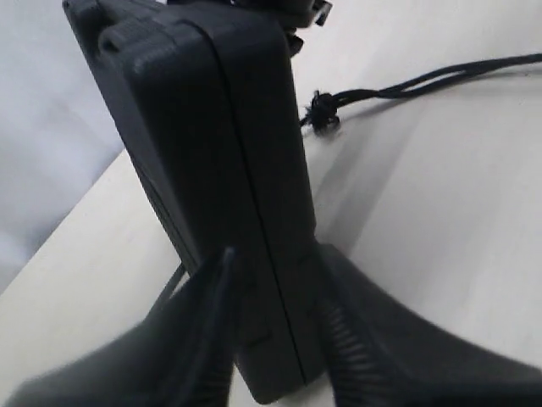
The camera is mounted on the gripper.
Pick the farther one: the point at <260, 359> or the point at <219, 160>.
That's the point at <260, 359>.
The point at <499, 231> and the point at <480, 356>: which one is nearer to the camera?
The point at <480, 356> is nearer.
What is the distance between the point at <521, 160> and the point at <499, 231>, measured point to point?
About 0.058m apart.
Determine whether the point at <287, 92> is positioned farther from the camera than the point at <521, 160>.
No.
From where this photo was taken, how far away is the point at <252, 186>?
0.161m.
